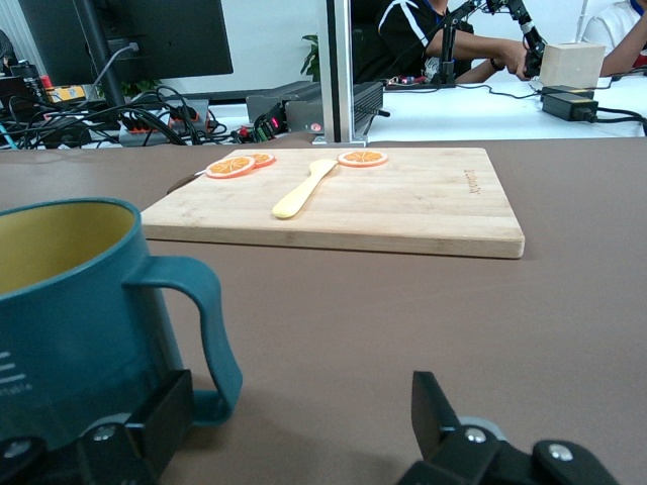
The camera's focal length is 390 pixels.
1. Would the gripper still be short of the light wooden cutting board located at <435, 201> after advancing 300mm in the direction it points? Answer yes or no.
no
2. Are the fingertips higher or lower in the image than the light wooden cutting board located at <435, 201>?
lower
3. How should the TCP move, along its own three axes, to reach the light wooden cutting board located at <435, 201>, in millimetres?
right 105mm; up 86mm; forward 186mm
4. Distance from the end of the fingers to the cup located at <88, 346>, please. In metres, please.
about 0.083m
